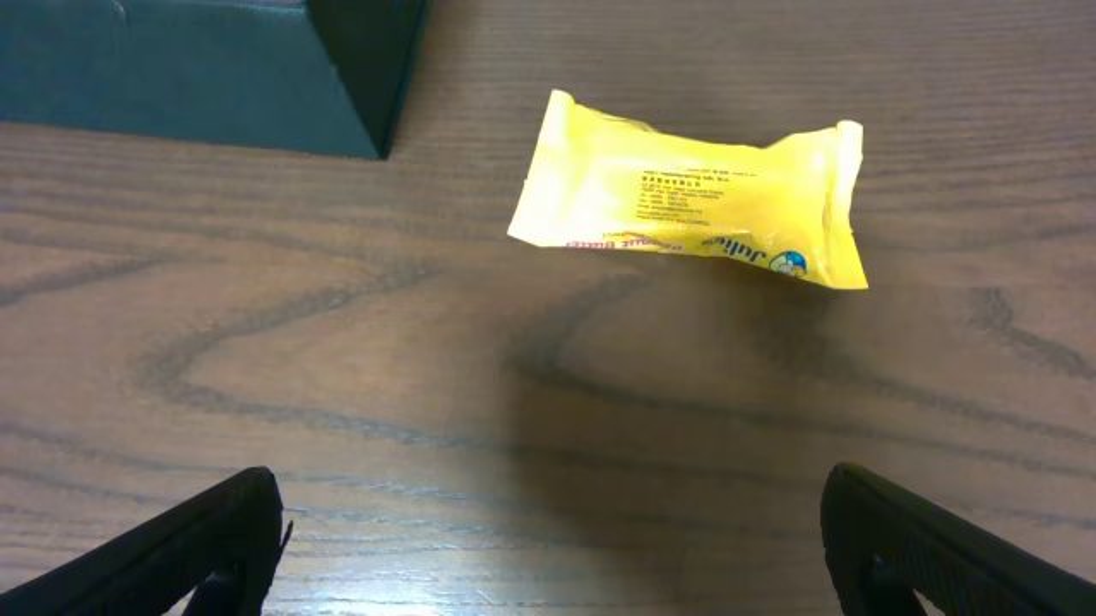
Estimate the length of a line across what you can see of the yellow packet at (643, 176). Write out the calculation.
True span ~ 11.9 cm
Edge pixels: (532, 161), (849, 205)
Span in the image = sqrt((849 - 532)**2 + (205 - 161)**2) = 320 px
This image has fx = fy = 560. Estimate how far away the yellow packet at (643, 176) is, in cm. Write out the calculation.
Distance = focal length * true span / span in the image = 560 * 11.9 / 320 = 20.8 cm
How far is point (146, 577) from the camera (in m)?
0.069
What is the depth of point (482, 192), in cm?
22.8
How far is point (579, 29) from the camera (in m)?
0.256
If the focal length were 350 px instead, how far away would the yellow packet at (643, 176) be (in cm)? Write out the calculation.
Distance = focal length * true span / span in the image = 350 * 11.9 / 320 = 13.0 cm
